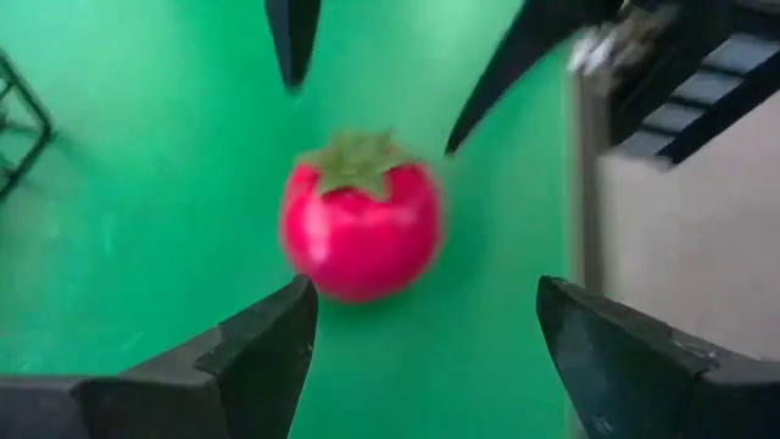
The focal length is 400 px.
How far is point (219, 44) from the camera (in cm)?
25.7
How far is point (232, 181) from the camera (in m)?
0.21
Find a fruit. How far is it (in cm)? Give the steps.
Position in the image: (361, 203)
Endpoints: (299, 159), (419, 272)
Apparent size = √((419 - 299)² + (272 - 159)²) = 165 px
Physical size ≈ 6.4 cm
Distance = focal length × physical size / apparent size = 400 × 6.4 / 165 = 15.5 cm
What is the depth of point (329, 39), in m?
0.27
